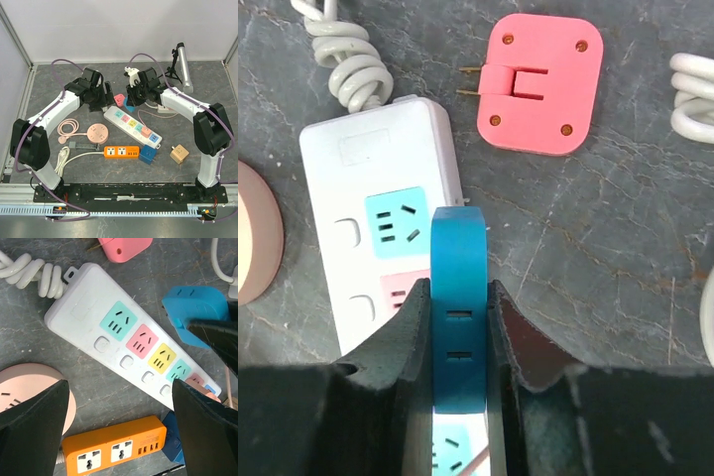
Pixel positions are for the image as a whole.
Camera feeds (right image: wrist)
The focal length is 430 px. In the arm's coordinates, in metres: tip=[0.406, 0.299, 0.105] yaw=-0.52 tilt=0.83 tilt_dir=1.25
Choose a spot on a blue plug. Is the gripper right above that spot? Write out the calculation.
Blue plug: pixel (458, 247)
Where the gripper would land: (500, 256)
Gap right in the image ≈ 0.004 m
Gap up in the image ≈ 0.016 m
Image right, in the arm's axes = (cos(yaw), sin(yaw)) = (cos(-0.52), sin(-0.52)) = (0.868, -0.497)
Image up, in the arm's axes = (-sin(yaw), cos(yaw)) = (0.497, 0.868)
Move = gap right × image right + gap up × image up = 0.004 × (0.868, -0.497) + 0.016 × (0.497, 0.868) = (0.011, 0.012) m
Goal = tip + move = (0.406, 0.299) + (0.011, 0.012) = (0.417, 0.311) m
Distance to move = √(0.011² + 0.012²) = 0.016 m
Lined up (within 0.02 m)? 0.016 < 0.02, so yes
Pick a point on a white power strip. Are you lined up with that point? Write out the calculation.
White power strip: pixel (376, 150)
Where the gripper would land: (500, 256)
Gap right in the image ≈ -0.061 m
Gap up in the image ≈ 0.058 m
Image right, in the arm's axes = (cos(yaw), sin(yaw)) = (cos(-0.52), sin(-0.52)) = (0.868, -0.497)
Image up, in the arm's axes = (-sin(yaw), cos(yaw)) = (0.497, 0.868)
Move = gap right × image right + gap up × image up = -0.061 × (0.868, -0.497) + 0.058 × (0.497, 0.868) = (-0.024, 0.081) m
Goal = tip + move = (0.406, 0.299) + (-0.024, 0.081) = (0.382, 0.380) m
Distance to move = √((-0.024)² + 0.081²) = 0.084 m
Lined up (within 0.02 m)? 0.084 ≥ 0.02, so no
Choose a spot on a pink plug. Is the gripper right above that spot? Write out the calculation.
Pink plug: pixel (539, 84)
Where the gripper would land: (500, 256)
Gap right in the image ≈ 0.022 m
Gap up in the image ≈ 0.089 m
Image right, in the arm's axes = (cos(yaw), sin(yaw)) = (cos(-0.52), sin(-0.52)) = (0.868, -0.497)
Image up, in the arm's axes = (-sin(yaw), cos(yaw)) = (0.497, 0.868)
Move = gap right × image right + gap up × image up = 0.022 × (0.868, -0.497) + 0.089 × (0.497, 0.868) = (0.063, 0.066) m
Goal = tip + move = (0.406, 0.299) + (0.063, 0.066) = (0.469, 0.365) m
Distance to move = √(0.063² + 0.066²) = 0.091 m
Lined up (within 0.02 m)? 0.091 ≥ 0.02, so no
